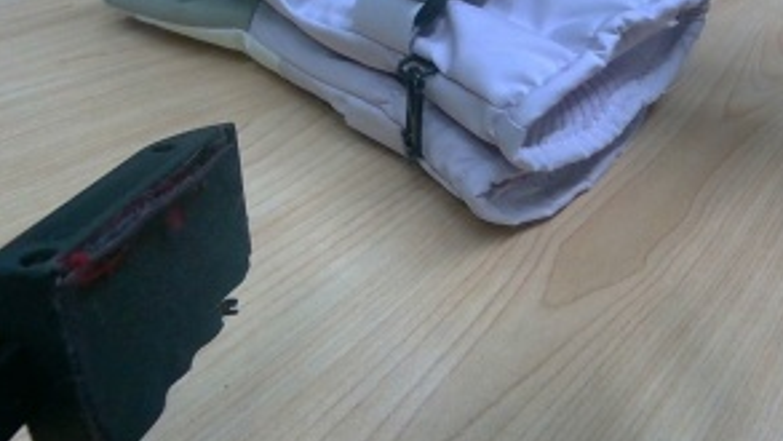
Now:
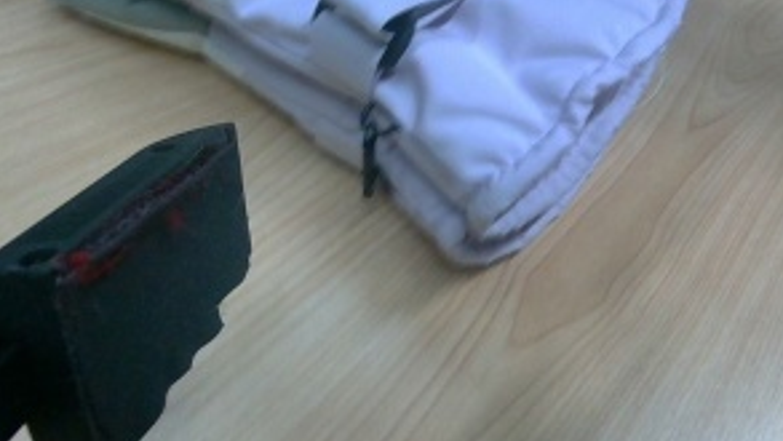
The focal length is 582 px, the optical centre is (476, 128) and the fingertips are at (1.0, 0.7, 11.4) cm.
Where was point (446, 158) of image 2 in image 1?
[476, 82]
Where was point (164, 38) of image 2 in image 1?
[209, 36]
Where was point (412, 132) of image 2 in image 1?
[447, 72]
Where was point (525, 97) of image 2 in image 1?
[554, 42]
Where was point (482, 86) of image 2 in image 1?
[513, 32]
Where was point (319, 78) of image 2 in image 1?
[357, 49]
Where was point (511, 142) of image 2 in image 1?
[540, 65]
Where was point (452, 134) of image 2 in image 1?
[483, 61]
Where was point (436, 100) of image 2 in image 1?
[469, 39]
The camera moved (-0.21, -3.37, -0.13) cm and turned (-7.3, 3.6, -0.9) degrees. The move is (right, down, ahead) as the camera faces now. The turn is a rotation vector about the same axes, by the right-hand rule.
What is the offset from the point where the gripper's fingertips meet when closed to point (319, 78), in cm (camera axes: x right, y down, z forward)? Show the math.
In image 1: (357, 49)
Lens distortion: small
Corrected for the turn = (357, 49) rotated by (7.3, -3.6, 0.9) degrees = (317, -32)
Disparity in y = -32 - 78 = -110 px
Pixels from centre = -32 - 128 = -160 px
Depth = (focal length * move down - pixels from centre * move ahead) / disparity = (582 * (-3.37) - (-160) * (-0.13)) / (-110) = (-1961.34 - 20.8) / (-110) = -1982.14 / (-110) = 18.0 cm
Right of the camera = (x - centre x) * depth / focal length = (319 - 476) * 18.0 / 582 = -4.9 cm
Down from the camera = (y - centre y) * depth / focal length = (78 - 128) * 18.0 / 582 = -1.5 cm
From the fingertips = (right, down, depth) - fingertips = (-4.9, -1.5, 18.0) - (1.0, 0.7, 11.4) = (-5.9, -2.2, 6.6) cm
If I closed now, would that point be between the fingertips? no
